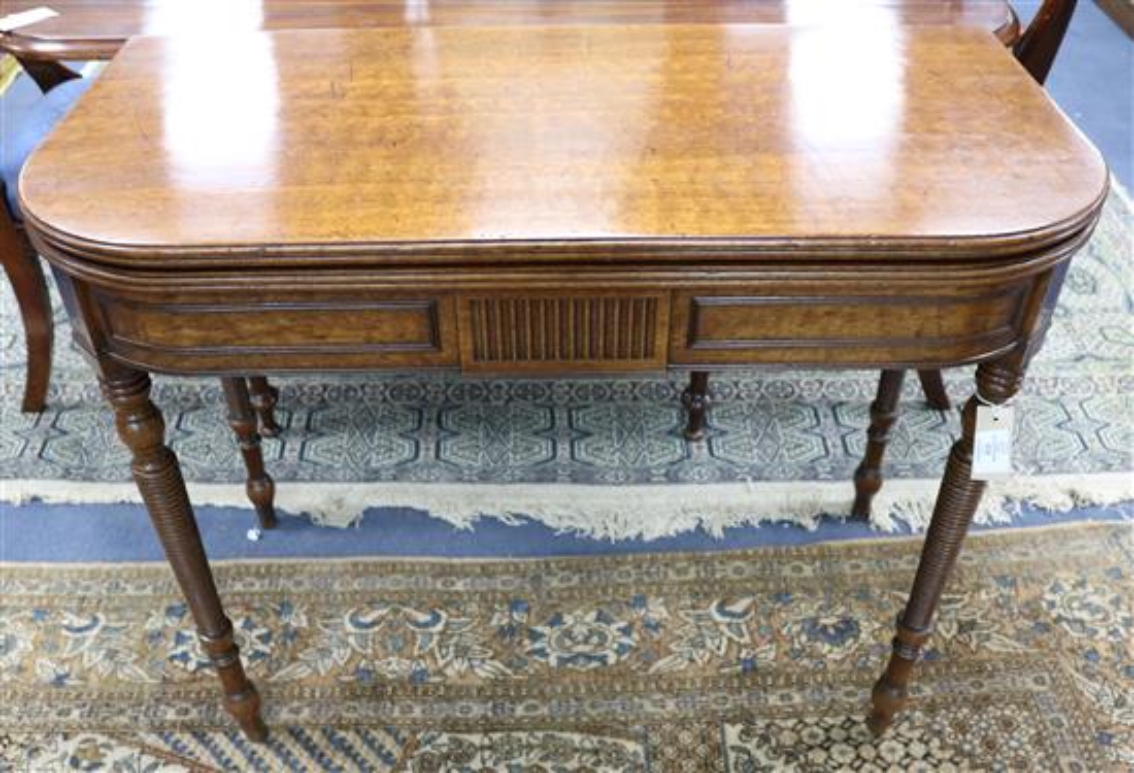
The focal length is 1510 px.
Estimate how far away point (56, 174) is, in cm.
138.8
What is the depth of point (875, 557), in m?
1.971
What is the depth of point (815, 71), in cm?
156.6
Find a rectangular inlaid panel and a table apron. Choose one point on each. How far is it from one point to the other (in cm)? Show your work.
Rectangular inlaid panel: pixel (840, 330), depth: about 138.7 cm
Table apron: pixel (559, 328), depth: about 139.1 cm
Offset in the image plane: about 25.8 cm
Depth offset = 139.1 - 138.7 = 0.4 cm
Total distance = sqrt(offset in the image plane^2 + depth offset^2) = sqrt(25.8^2 + 0.4^2) = 25.8 cm
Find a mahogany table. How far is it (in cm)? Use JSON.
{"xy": [557, 223], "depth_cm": 132.1}
